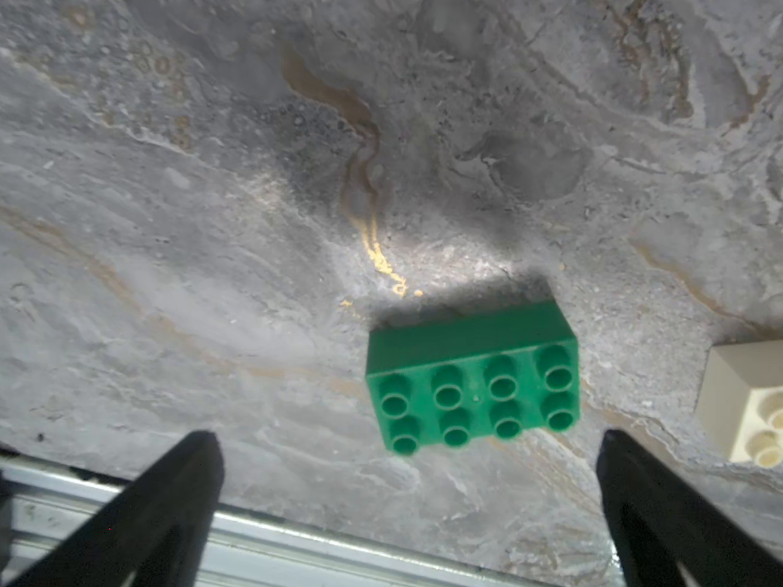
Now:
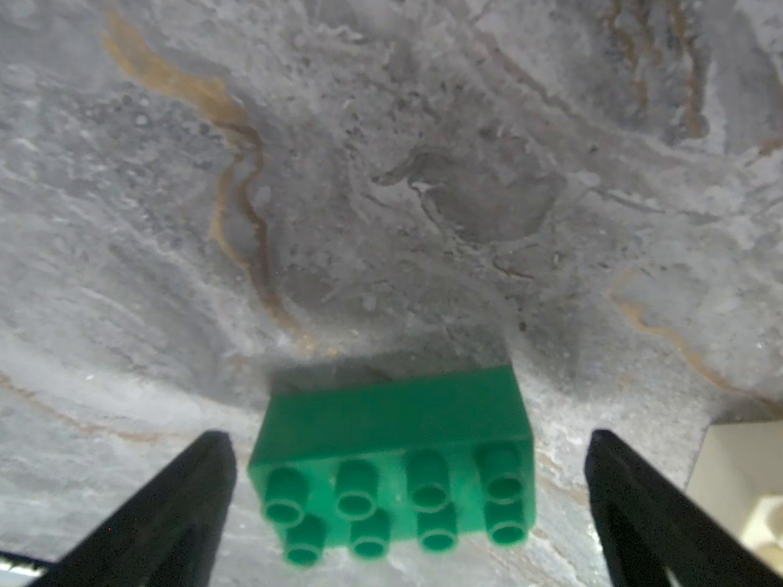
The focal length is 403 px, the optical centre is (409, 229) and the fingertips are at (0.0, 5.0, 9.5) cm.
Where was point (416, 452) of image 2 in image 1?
[491, 357]
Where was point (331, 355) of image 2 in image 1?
[418, 295]
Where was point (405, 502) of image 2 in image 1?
[482, 400]
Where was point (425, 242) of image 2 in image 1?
[491, 203]
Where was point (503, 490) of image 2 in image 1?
[557, 381]
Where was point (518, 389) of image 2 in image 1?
[562, 314]
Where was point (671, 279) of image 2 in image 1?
[674, 224]
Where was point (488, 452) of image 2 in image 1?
[545, 354]
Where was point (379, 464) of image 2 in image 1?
[464, 368]
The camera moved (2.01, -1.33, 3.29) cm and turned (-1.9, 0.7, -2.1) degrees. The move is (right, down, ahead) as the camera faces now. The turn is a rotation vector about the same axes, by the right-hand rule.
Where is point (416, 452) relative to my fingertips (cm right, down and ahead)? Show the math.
Match in image 1: (491, 357)
Lens distortion: small
With the camera's turn undone = (491, 357) rotated by (1.9, -0.7, 2.1) degrees = (481, 345)
Parallax in y = 345 - 452 = -107 px
Pixels from centre = 345 - 229 = 116 px
Depth = (focal length · move down - pixels from centre · move ahead) / parallax = (403 · (-1.33) - 116 · 3.29) / (-107) = (-535.99 - 381.64) / (-107) = -917.63 / (-107) = 8.6 cm
Right of the camera ≈ 0.1 cm
Down from the camera ≈ 4.5 cm
Offset = (right, down, depth) - fingertips = (0.1, 4.5, 8.6) - (0.0, 5.0, 9.5) = (0.1, -0.5, -0.9) cm
If I closed now, would that point be between the fingertips? yes
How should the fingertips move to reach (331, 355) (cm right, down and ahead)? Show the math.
Match in image 1: (418, 295)
Lens distortion: small
With the camera's turn undone = (418, 295) rotated by (1.9, -0.7, 2.1) degrees = (411, 282)
Parallax in x = 411 - 331 = 80 px
Pixels from centre = 411 - 409 = 2 px
Depth = (focal length · move right - pixels from centre · move ahead) / parallax = (403 · 2.01 - 2 · 3.29) / 80 = (810.03 - 6.58) / 80 = 803.45 / 80 = 10.0 cm
Right of the camera ≈ -1.9 cm
Down from the camera ≈ 2.9 cm
Offset = (right, down, depth) - fingertips = (-1.9, 2.9, 10.0) - (0.0, 5.0, 9.5) = (-1.9, -2.1, 0.5) cm
If I closed now, would that point be between the fingertips? maybe
